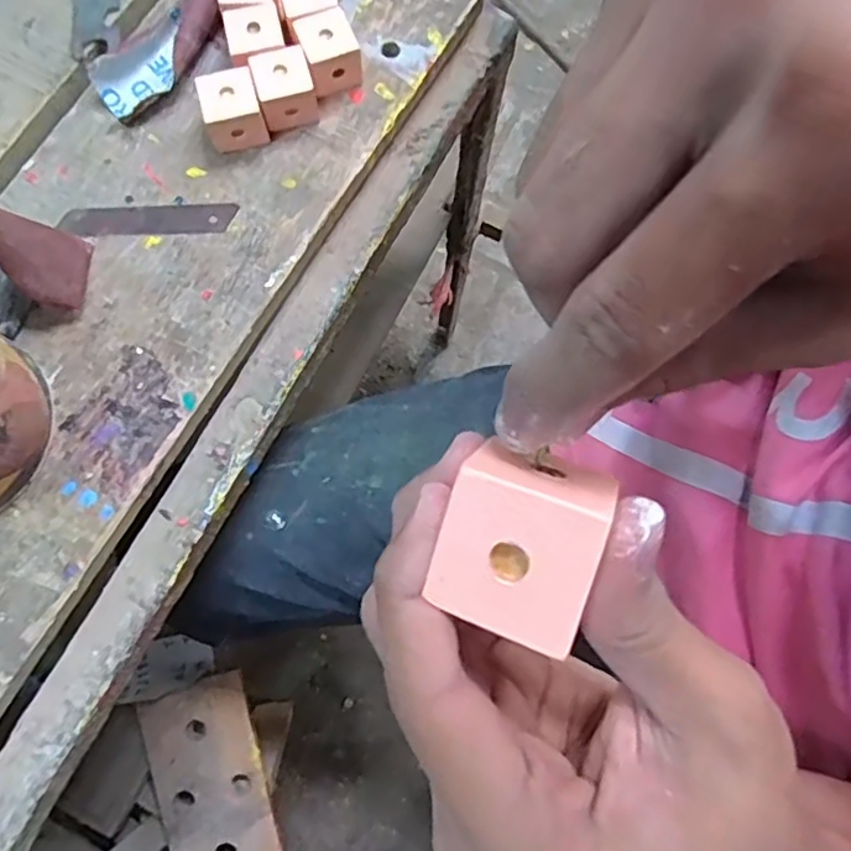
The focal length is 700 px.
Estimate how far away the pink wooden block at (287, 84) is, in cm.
40.4
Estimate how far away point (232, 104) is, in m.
0.385
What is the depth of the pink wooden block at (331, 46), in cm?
41.0
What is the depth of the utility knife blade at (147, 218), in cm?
40.0
